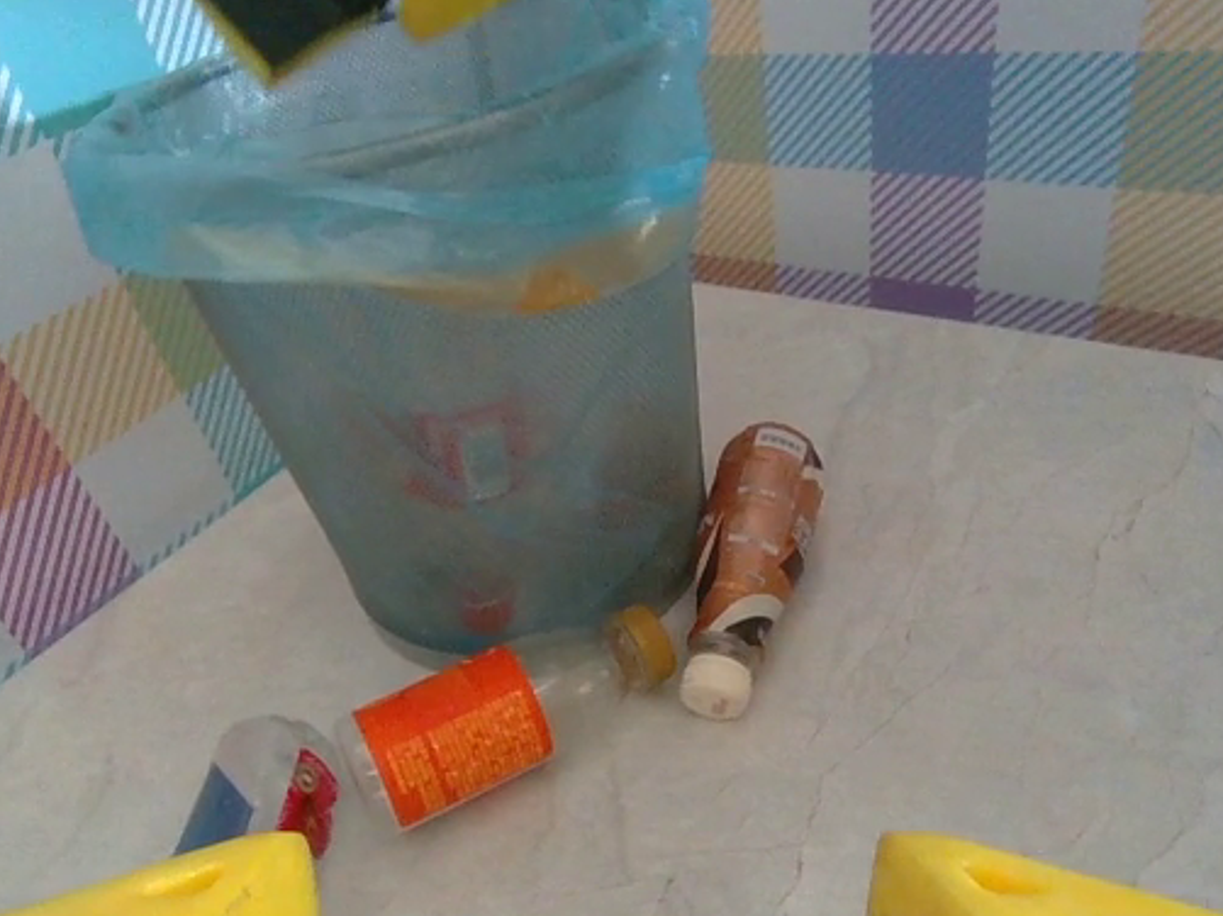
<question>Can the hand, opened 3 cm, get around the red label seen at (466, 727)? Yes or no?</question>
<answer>no</answer>
